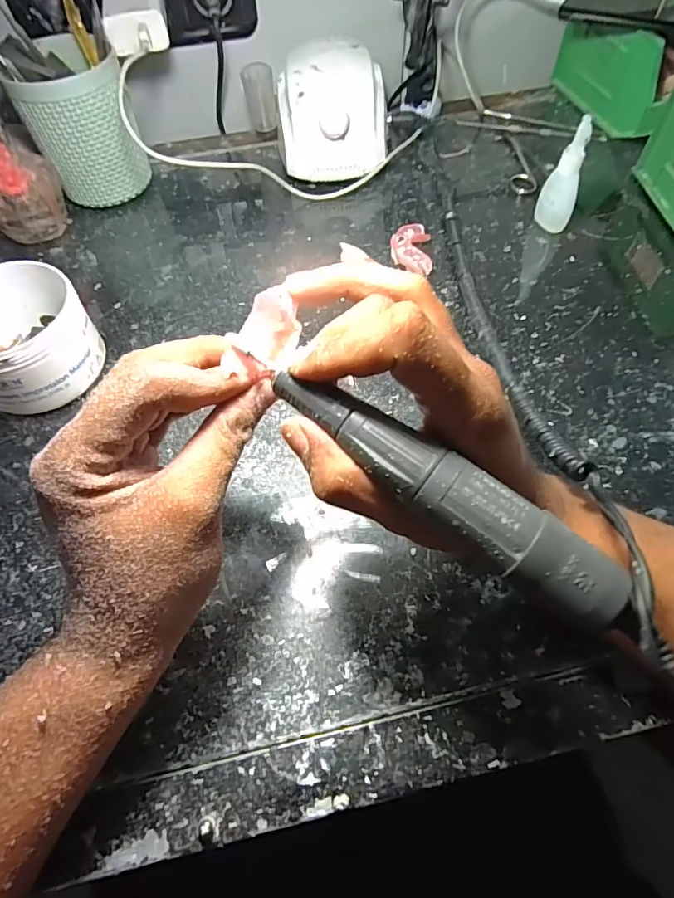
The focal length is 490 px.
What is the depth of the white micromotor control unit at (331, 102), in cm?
47.7
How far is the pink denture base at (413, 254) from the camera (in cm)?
42.0
